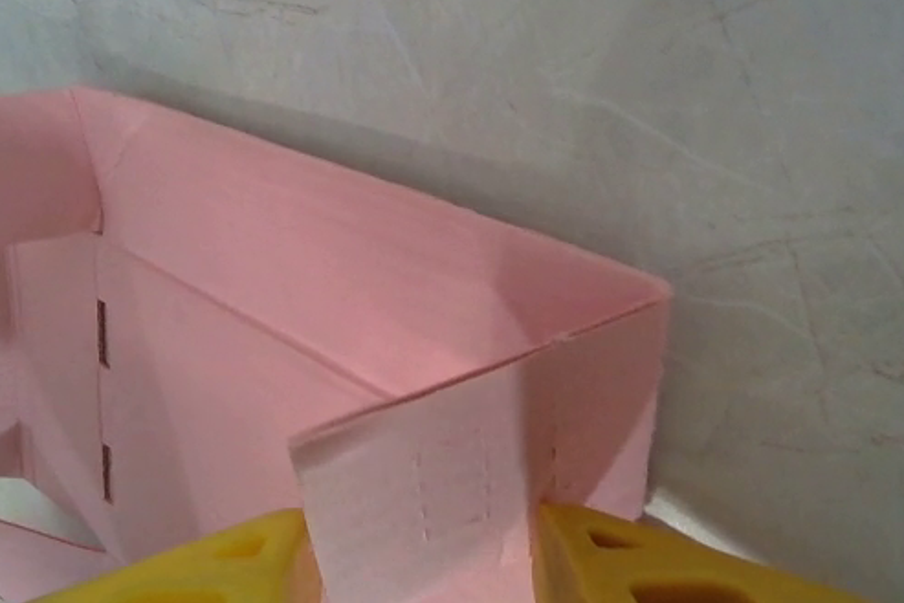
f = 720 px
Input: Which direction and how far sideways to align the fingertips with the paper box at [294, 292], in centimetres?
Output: left by 2.5 cm
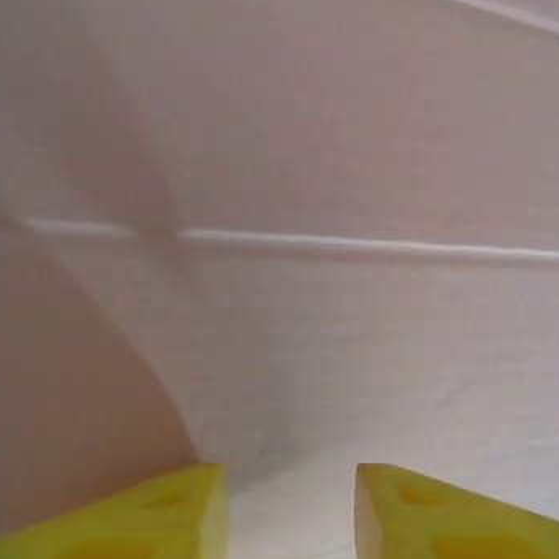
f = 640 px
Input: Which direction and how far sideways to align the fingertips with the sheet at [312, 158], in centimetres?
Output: right by 0.3 cm
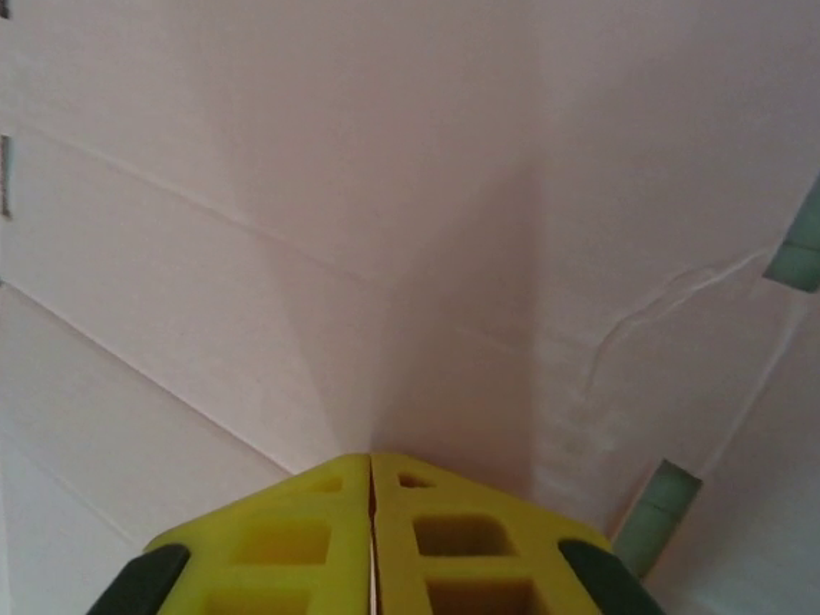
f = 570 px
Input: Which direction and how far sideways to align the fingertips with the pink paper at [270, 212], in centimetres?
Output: left by 1.7 cm
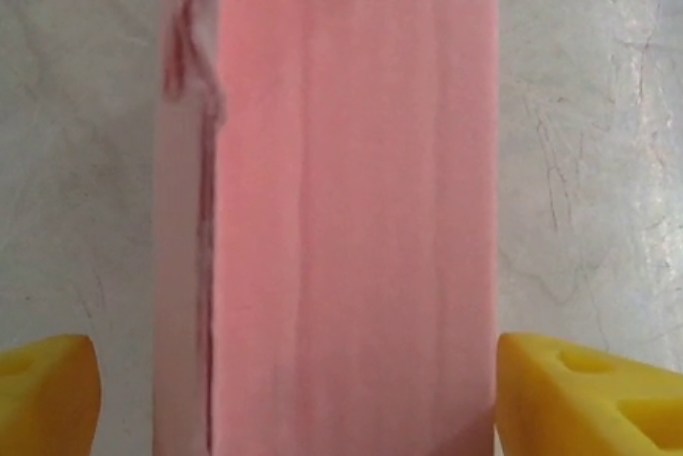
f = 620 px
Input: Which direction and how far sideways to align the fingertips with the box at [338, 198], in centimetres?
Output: right by 0.5 cm
